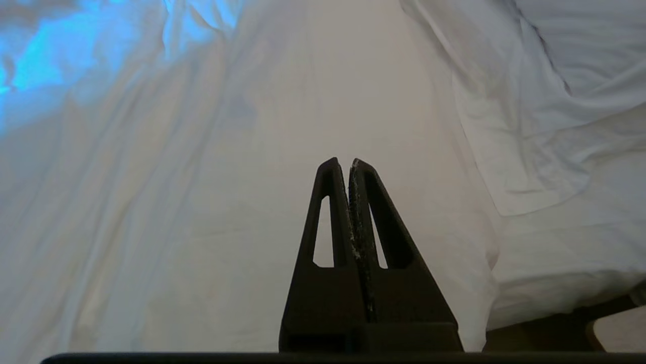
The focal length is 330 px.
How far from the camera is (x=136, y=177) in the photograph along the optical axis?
0.46 metres

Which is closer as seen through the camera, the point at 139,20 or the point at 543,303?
the point at 543,303

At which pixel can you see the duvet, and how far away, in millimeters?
(252, 152), 411 millimeters

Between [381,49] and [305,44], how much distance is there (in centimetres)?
12.6

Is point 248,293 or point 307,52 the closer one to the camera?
point 248,293

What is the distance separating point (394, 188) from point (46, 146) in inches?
22.43

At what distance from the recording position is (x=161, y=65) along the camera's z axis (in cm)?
65.1

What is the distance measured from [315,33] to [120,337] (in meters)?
0.50

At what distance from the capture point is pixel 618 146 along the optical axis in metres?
0.45

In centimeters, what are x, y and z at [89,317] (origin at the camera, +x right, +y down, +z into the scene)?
(-26.9, 15.5, 36.5)

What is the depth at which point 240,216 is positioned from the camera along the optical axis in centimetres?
36.6

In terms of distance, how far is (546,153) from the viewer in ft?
1.48

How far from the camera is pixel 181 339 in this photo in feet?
1.05

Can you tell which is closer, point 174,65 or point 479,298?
point 479,298

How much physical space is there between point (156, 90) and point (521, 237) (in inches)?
24.81

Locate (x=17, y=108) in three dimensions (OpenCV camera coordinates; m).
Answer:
(-0.597, -0.139, 0.624)

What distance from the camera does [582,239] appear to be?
421 mm

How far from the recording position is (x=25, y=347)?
35.4 centimetres
